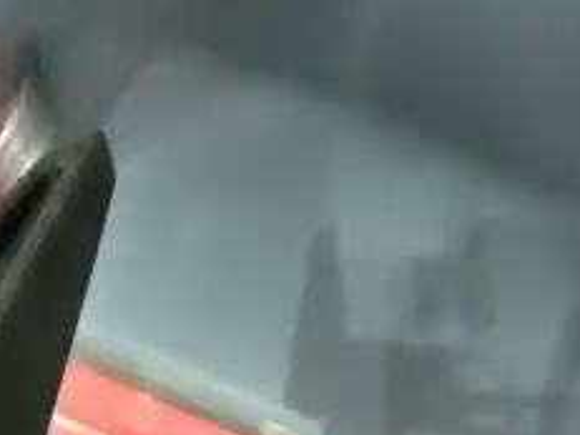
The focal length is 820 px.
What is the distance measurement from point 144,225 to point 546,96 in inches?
6.52

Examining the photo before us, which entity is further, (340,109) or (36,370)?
(340,109)

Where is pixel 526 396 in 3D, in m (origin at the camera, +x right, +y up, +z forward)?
(0.082, -0.062, 0.279)

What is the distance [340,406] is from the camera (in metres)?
0.281

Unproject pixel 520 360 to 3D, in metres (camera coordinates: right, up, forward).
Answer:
(0.082, -0.050, 0.284)

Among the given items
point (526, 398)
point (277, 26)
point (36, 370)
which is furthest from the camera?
point (277, 26)

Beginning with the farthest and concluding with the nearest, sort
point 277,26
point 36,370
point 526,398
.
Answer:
1. point 277,26
2. point 526,398
3. point 36,370

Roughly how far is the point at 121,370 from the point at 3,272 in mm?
201

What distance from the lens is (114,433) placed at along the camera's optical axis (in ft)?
0.986

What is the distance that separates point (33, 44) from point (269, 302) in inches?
5.71

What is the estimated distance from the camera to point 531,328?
288 millimetres

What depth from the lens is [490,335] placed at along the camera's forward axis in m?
0.288

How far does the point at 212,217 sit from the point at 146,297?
0.122ft

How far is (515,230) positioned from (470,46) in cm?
8.2

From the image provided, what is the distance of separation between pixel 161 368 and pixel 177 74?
0.117 m

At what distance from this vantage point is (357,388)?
28.3 centimetres

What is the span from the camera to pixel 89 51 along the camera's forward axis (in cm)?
33.7

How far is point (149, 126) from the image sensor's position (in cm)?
32.4

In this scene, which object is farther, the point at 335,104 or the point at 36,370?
the point at 335,104

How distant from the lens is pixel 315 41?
1.099 feet

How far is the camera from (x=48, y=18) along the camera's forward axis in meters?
0.343

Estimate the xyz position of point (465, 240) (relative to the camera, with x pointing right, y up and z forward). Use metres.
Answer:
(0.066, -0.008, 0.301)
